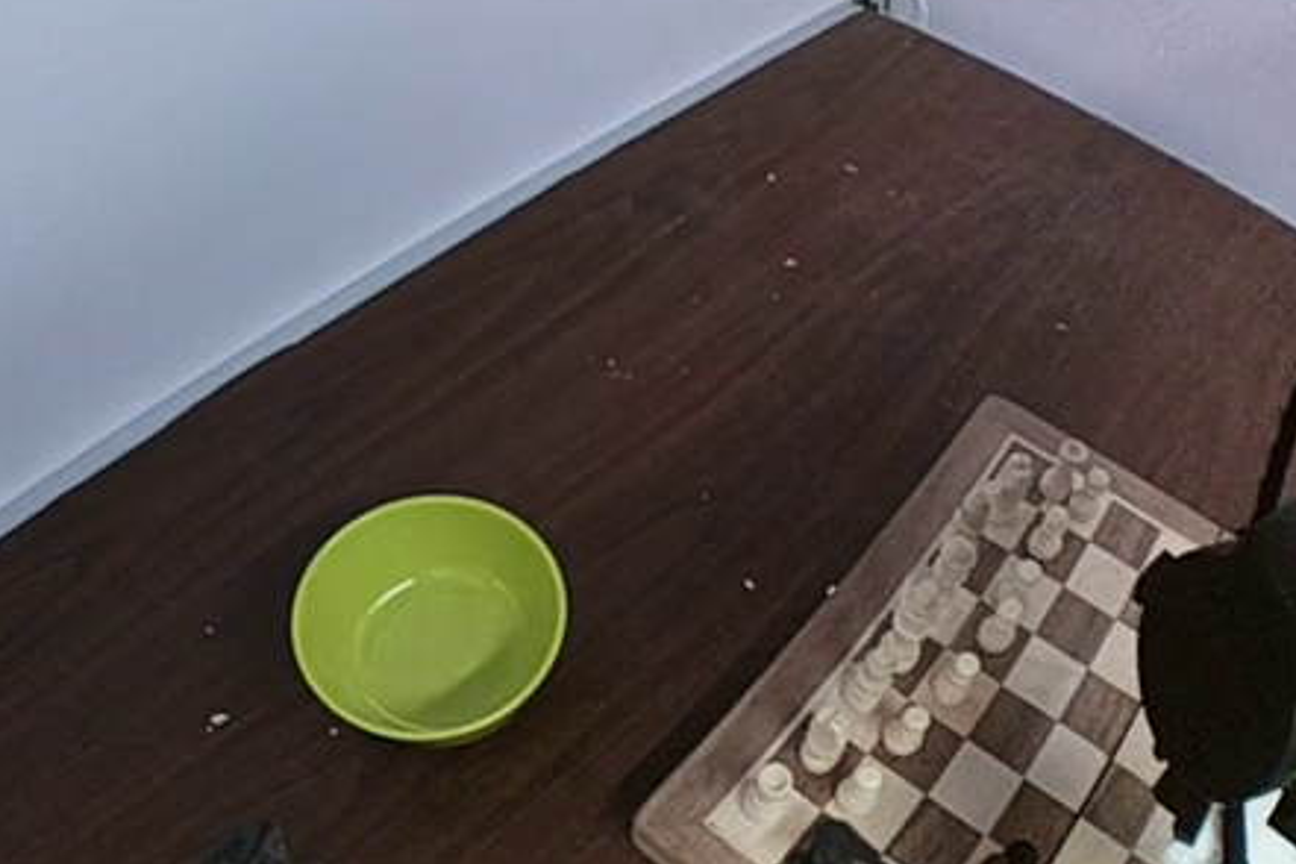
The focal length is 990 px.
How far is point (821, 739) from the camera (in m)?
0.358
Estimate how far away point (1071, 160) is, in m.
0.647
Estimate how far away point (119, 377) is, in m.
0.538
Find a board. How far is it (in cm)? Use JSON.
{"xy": [1044, 759], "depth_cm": 34.5}
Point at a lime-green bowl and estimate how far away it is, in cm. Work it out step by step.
Position in the image: (430, 609)
Endpoints: (292, 621), (565, 621)
Size in the image = 565 - 292 = 273 px
Physical size: about 11.4 cm
Depth = focal length * physical size / size in the image = 990 * 11.4 / 273 = 41.3 cm
